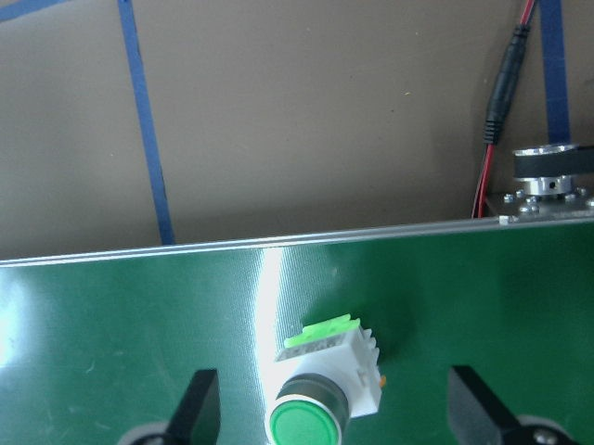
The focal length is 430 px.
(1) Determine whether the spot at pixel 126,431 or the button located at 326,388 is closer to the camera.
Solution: button located at 326,388
